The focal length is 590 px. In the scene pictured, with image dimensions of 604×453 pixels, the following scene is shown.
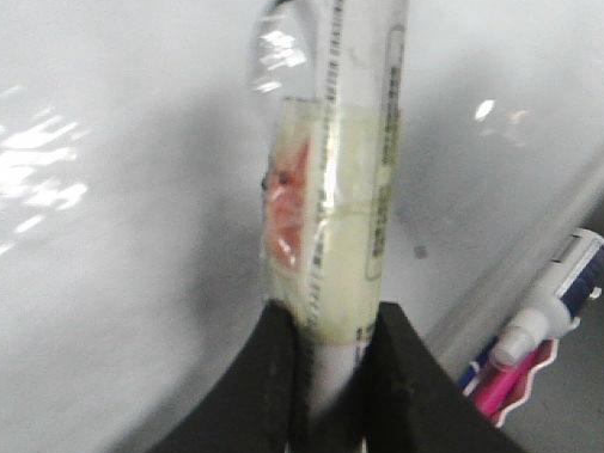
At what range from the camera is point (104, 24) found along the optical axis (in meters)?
0.128

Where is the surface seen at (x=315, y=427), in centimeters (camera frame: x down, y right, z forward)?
(3.4, 0.2, 10.5)

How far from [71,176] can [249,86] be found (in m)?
0.052

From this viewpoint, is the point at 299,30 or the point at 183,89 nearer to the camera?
the point at 183,89

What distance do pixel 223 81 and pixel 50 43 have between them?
41 millimetres

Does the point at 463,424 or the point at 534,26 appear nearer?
the point at 463,424

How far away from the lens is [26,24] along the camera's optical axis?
0.387 ft

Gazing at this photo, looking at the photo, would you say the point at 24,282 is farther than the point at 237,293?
No

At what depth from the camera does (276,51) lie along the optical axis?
16.0 centimetres

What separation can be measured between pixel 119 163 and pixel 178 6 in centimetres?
4.1

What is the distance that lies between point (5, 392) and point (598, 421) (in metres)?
1.418

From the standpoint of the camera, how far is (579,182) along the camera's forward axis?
0.290 m

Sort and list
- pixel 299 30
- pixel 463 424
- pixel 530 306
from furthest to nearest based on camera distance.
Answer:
pixel 530 306 > pixel 299 30 > pixel 463 424

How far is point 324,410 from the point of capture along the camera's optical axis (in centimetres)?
10.4

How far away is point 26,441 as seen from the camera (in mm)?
124

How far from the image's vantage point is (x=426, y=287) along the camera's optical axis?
0.208 m

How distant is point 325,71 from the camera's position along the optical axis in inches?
3.74

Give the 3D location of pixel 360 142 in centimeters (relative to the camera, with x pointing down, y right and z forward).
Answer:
(-1.4, 1.0, 9.5)

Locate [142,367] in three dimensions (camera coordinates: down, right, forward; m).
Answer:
(0.031, -0.036, 0.139)

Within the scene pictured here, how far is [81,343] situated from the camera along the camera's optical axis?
0.129 metres

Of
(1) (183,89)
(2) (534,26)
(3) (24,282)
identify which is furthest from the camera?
(2) (534,26)

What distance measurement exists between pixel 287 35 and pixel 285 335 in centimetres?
9.5
